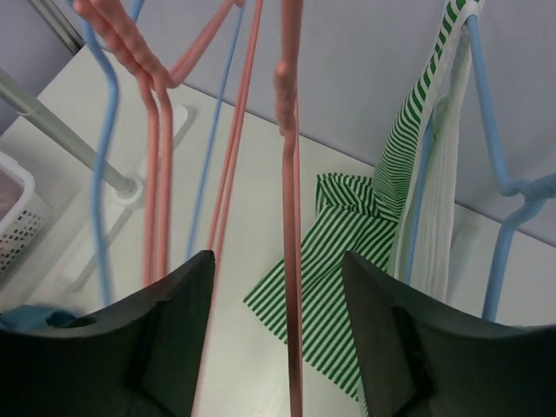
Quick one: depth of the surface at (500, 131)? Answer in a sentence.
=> Along the camera's viewing axis, the surface at (500, 131) is 377 mm out.
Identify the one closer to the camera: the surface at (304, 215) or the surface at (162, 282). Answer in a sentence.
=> In this photo, of the surface at (304, 215) and the surface at (162, 282), the one closer to the camera is the surface at (162, 282).
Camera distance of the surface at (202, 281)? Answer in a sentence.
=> The distance from the camera to the surface at (202, 281) is 119 mm.
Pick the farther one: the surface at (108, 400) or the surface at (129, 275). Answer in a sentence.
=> Of the surface at (108, 400) and the surface at (129, 275), the one sitting further away is the surface at (129, 275).
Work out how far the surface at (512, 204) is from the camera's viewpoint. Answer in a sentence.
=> Seen from the camera, the surface at (512, 204) lies at a depth of 479 mm.
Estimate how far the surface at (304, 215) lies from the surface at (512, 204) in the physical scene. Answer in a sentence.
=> The real-world distance between the surface at (512, 204) and the surface at (304, 215) is approximately 301 mm.
